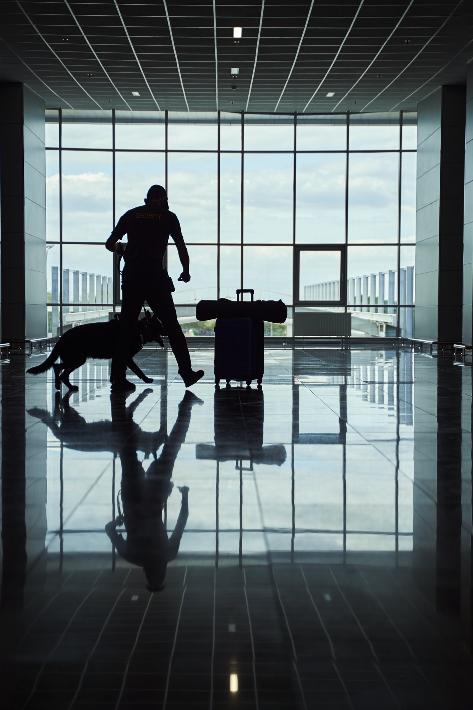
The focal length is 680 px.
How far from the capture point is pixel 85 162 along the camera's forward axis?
57.6 feet

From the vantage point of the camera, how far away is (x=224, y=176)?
1789 centimetres

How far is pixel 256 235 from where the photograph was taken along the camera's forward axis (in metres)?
17.9

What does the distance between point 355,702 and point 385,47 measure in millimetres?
12748

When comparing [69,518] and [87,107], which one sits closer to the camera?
[69,518]

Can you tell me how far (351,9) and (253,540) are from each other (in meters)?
10.4

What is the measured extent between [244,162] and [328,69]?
185 inches

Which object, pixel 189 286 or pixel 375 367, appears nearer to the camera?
pixel 375 367

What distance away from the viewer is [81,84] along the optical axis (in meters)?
14.7

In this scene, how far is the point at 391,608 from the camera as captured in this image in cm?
157

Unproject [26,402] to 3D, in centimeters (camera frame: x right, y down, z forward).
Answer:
(-170, 38, 550)

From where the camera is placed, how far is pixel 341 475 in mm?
2850

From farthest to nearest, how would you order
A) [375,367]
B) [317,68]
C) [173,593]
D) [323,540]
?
[317,68] → [375,367] → [323,540] → [173,593]

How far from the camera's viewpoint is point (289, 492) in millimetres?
2574

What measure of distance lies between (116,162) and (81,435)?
15013 millimetres

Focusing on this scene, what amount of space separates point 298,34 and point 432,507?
10911 mm

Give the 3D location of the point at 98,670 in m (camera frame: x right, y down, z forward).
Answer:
(-0.26, 0.60, 1.30)

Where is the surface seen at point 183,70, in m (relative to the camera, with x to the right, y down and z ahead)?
(-1.06, -5.68, 13.60)

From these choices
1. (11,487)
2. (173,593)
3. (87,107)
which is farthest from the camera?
(87,107)

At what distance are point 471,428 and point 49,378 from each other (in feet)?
16.7

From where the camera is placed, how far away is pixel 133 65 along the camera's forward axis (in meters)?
13.3

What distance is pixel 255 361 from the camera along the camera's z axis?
21.7 ft

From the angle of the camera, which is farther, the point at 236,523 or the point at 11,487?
the point at 11,487
